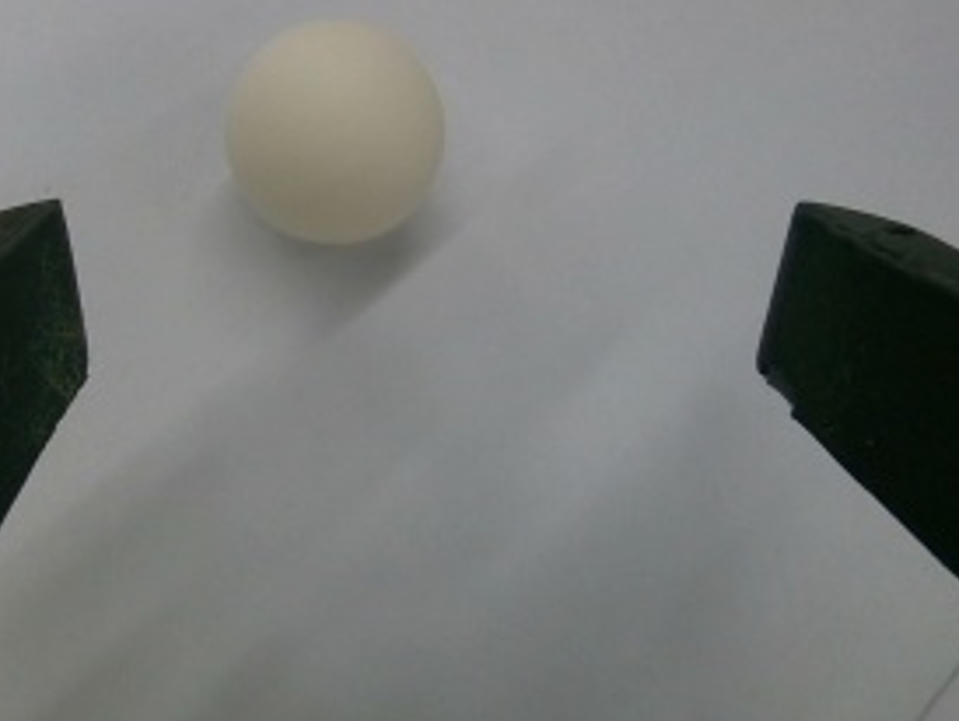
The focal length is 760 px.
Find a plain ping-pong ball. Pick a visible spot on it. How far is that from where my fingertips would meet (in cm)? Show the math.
Where the fingertips would meet: at (407, 268), depth: about 10.8 cm
Plain ping-pong ball: at (334, 127), depth: about 12.2 cm
Ahead = object depth - fingertip depth = 12.2 - 10.8 = 1.4 cm
Right of the fingertips: about -1.1 cm
Down from the fingertips: about -2.3 cm
Distance = sqrt(ahead^2 + right^2 + down^2) = sqrt(1.4^2 + (-1.1)^2 + (-2.3)^2) = 2.9 cm
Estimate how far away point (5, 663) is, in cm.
12.1
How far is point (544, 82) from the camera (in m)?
0.169
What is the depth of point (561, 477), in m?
0.137
